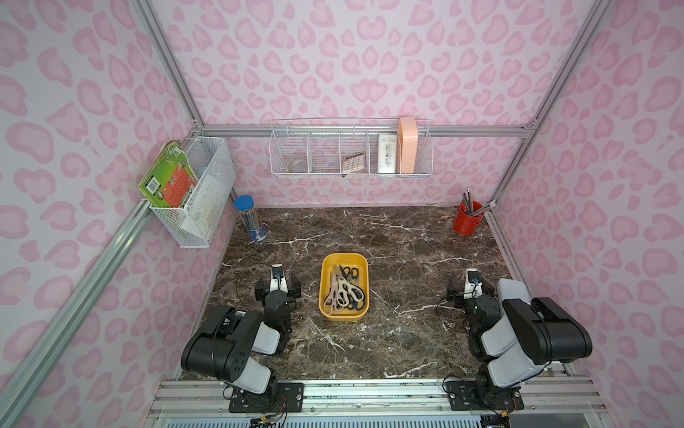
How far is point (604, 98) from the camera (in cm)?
73.1
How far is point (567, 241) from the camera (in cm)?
86.5
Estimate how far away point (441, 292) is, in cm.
95.2
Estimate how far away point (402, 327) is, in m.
0.877
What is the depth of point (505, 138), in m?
1.021
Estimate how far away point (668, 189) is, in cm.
59.3
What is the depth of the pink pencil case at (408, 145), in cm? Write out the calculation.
True size ≈ 18.6 cm
Opposite edges: (408, 116), (408, 174)
Apparent size = 174 − 116 = 58 px
Focal length ≈ 270 px
Depth = focal length × true size / apparent size = 270 × 18.6 / 58 = 86.6 cm
